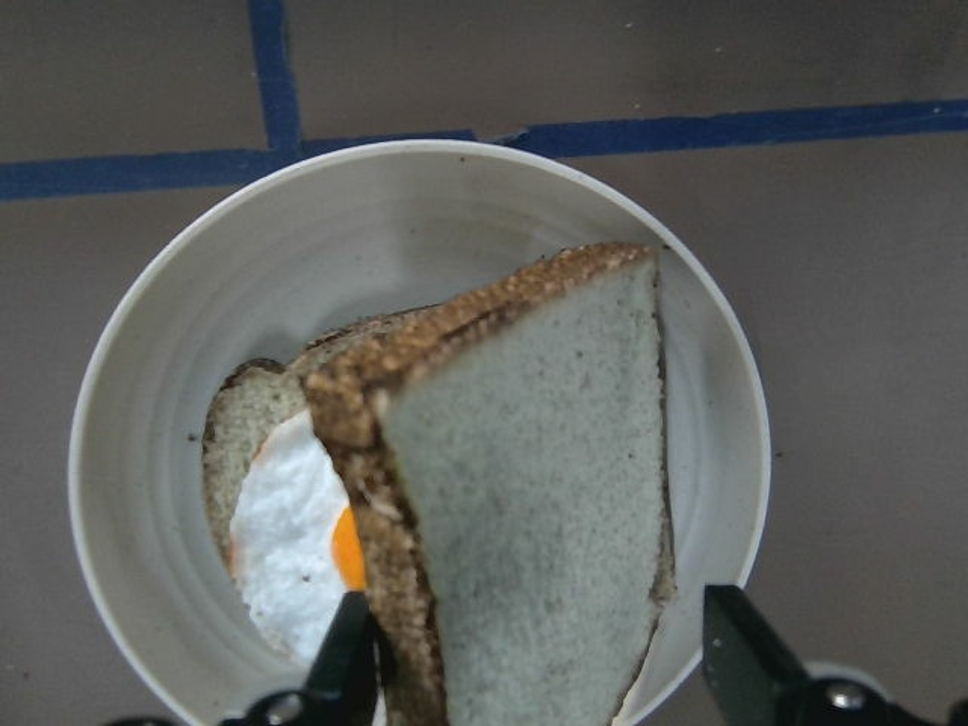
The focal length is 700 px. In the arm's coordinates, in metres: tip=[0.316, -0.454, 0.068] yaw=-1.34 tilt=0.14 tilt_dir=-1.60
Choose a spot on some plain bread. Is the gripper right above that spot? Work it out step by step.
Plain bread: pixel (531, 499)
Where the gripper would land: (538, 616)
Gap right in the picture ≈ -0.003 m
Gap up in the picture ≈ 0.031 m
Picture right, in the arm's axes = (cos(yaw), sin(yaw)) = (cos(-1.34), sin(-1.34)) = (0.229, -0.973)
Picture up, in the arm's axes = (-sin(yaw), cos(yaw)) = (0.973, 0.229)
Move = gap right × picture right + gap up × picture up = -0.003 × (0.229, -0.973) + 0.031 × (0.973, 0.229) = (0.029, 0.010) m
Goal = tip + move = (0.316, -0.454) + (0.029, 0.010) = (0.345, -0.444) m
Distance to move = √(0.029² + 0.010²) = 0.031 m
Lined up (within 0.02 m)? 0.031 ≥ 0.02, so no
